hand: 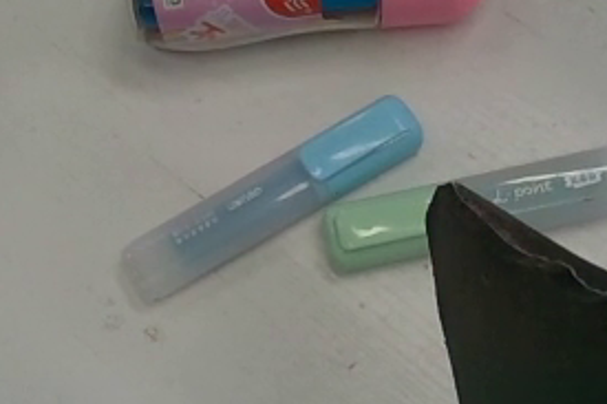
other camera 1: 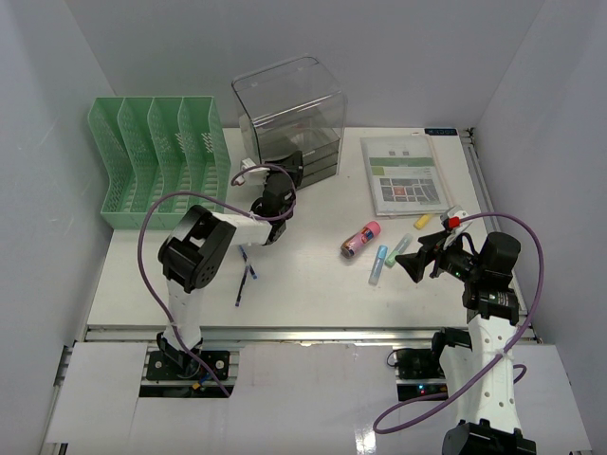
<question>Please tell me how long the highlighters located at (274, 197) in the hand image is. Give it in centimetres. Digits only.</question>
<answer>12.0</answer>
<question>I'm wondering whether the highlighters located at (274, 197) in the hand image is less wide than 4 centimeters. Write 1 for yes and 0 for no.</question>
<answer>1</answer>
